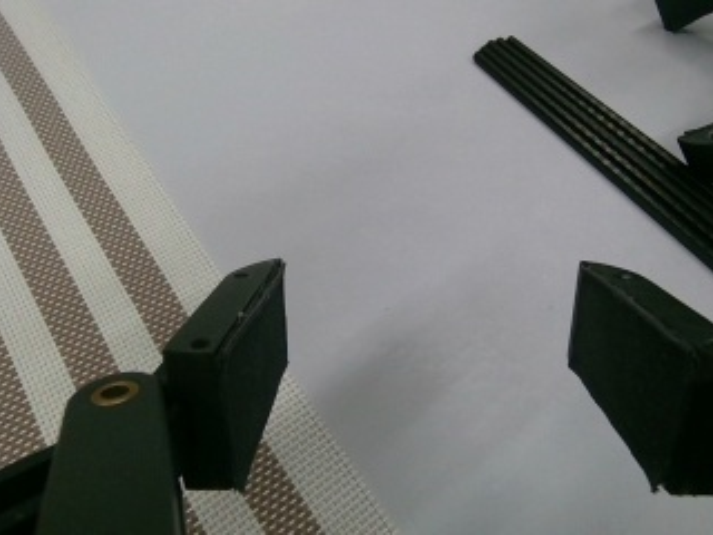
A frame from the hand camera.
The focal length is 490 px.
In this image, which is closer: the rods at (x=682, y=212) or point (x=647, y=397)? point (x=647, y=397)
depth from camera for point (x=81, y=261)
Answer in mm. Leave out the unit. 156
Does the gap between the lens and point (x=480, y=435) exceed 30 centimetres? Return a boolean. false
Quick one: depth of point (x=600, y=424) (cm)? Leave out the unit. 13.1
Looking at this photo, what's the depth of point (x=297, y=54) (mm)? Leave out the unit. 203
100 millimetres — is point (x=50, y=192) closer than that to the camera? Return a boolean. false
